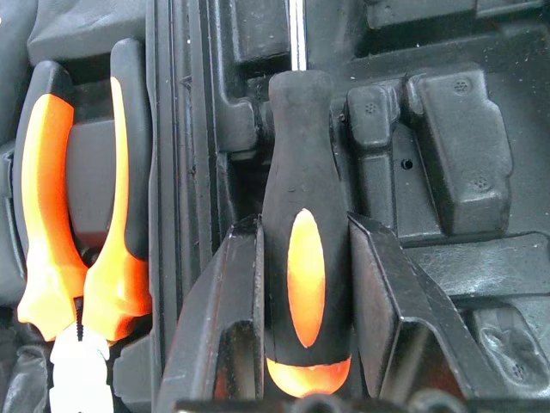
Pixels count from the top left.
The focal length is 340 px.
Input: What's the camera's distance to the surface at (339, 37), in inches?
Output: 4.4 inches, roughly.
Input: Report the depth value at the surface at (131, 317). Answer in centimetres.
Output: About 10.0 centimetres.
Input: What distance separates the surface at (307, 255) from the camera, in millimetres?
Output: Somewhere near 75 millimetres.
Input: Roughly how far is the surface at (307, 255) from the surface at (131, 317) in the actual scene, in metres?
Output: About 0.060 metres.
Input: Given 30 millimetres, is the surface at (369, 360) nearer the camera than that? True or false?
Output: false
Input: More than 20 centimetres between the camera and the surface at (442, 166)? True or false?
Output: false
